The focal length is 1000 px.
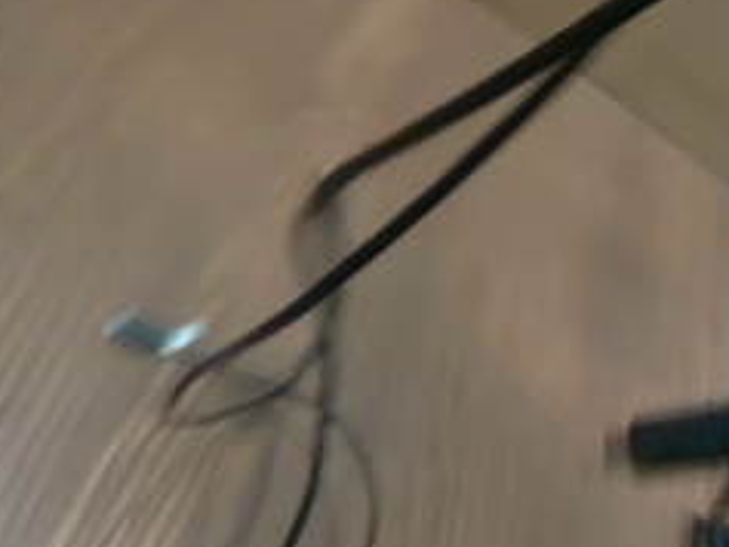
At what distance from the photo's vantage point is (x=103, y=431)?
487mm

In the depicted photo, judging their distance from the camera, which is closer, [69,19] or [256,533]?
[256,533]

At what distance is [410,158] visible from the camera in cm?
74.4

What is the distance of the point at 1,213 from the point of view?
0.523m

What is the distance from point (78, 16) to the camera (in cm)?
63.7

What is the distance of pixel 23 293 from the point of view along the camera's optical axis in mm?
505

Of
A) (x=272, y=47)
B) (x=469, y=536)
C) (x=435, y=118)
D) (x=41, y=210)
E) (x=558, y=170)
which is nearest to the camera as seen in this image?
(x=41, y=210)

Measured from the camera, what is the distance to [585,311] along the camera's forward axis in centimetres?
75.6

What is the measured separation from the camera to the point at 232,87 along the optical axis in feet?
2.228

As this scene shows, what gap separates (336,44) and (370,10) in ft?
0.223

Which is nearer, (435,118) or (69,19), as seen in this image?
(69,19)

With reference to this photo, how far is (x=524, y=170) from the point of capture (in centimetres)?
81.3

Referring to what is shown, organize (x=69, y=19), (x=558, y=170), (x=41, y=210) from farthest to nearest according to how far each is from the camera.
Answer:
(x=558, y=170) > (x=69, y=19) > (x=41, y=210)

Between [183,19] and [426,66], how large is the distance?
0.216m

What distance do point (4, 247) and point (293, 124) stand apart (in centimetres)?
24.4

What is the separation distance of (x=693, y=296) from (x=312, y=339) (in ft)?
1.284

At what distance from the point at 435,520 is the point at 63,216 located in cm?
27.1

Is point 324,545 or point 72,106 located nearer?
point 324,545

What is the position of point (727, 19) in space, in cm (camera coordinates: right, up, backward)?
(30.6, 21.6, -88.9)

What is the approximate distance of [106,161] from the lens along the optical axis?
0.585 meters

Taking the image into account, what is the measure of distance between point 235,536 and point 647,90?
2.070 ft

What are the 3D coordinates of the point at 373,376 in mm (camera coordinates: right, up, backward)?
(4, -63, -607)

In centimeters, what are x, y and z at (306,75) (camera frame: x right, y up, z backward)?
(-4.4, 14.3, -73.1)
